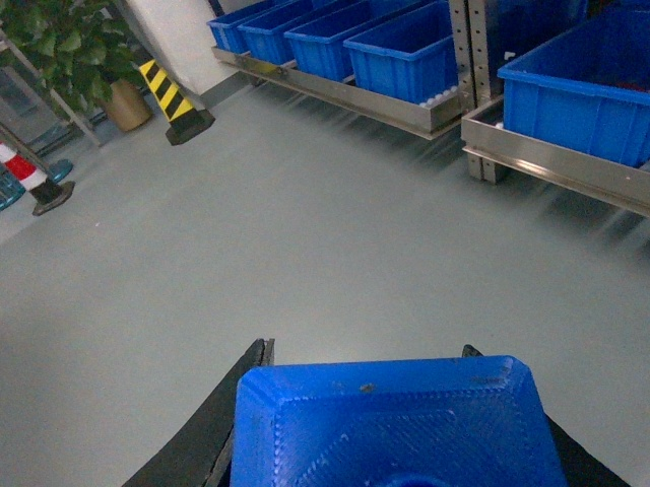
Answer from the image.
### dist pixel (x=21, y=171) to pixel (x=551, y=443) in m? A rough figure will do.
3.3 m

### Estimate the camera's range to pixel (x=362, y=20). (Unit: m) A rough figure will do.
1.9 m

### Kindly provide the distance between pixel (x=452, y=119) and pixel (x=472, y=95). (Unit: m) A rough figure will do.
0.1 m

### Need depth of pixel (x=21, y=171) from the camera. (Unit: m) A rough figure will do.
2.6 m

